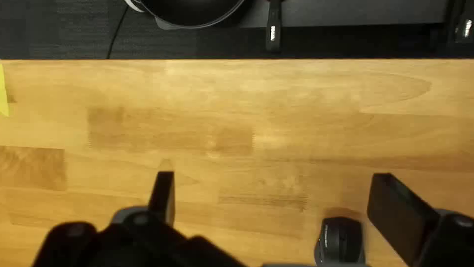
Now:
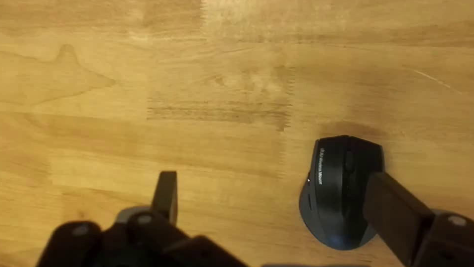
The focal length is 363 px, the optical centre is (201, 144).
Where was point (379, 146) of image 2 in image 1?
[360, 223]
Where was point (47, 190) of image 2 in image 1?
hidden
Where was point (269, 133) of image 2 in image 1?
[294, 213]
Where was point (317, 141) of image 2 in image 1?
[323, 218]
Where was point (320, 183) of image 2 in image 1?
[326, 246]
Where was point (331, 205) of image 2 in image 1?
[333, 258]
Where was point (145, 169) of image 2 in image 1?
[217, 233]
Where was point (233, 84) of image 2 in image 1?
[272, 184]
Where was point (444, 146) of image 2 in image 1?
hidden
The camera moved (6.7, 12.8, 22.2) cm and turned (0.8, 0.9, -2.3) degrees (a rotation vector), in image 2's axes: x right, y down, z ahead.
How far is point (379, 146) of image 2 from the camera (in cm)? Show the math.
Match in image 1: (360, 223)
Lens distortion: small
Corrected for the turn = (360, 223) rotated by (-0.8, -0.9, 2.3) degrees = (350, 234)
Shift in y = 234 - 146 = 88 px
Pixels from centre = 234 - 144 = 90 px
Depth = (focal length × move down - pixels from centre × move ahead) / shift = (363 × 12.8 - 90 × 22.2) / 88 = (4646.4 - 1998) / 88 = 2648.4 / 88 = 30.1 cm
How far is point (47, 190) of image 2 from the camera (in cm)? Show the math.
Match in image 1: hidden, so can't triangulate
Depth ≈ 40.4 cm
